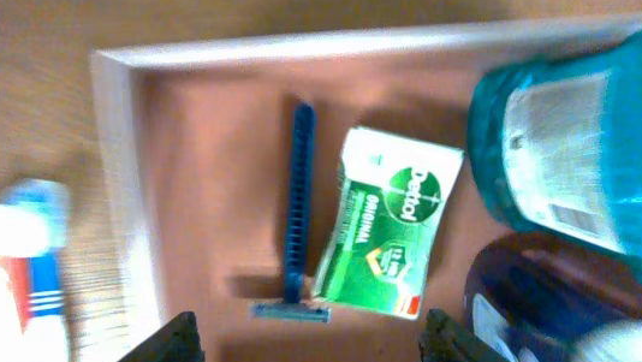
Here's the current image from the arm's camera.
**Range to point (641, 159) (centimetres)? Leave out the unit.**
10.5

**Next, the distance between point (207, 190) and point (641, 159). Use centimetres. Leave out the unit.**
18.3

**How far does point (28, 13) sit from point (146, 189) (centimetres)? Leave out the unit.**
10.6

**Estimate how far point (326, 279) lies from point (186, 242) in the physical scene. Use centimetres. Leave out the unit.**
8.1

